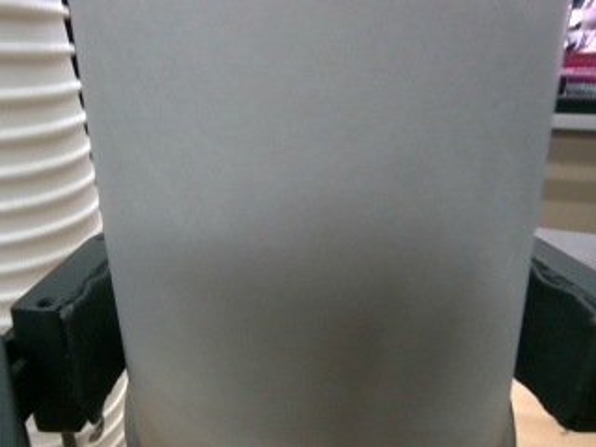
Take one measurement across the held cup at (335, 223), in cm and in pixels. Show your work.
Real span ~ 6.3 cm
Edge pixels: (105, 223), (535, 223)
Apparent span = 535 - 105 = 430 px
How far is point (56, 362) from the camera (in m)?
0.066
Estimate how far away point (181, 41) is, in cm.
4.3
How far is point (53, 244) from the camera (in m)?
0.188
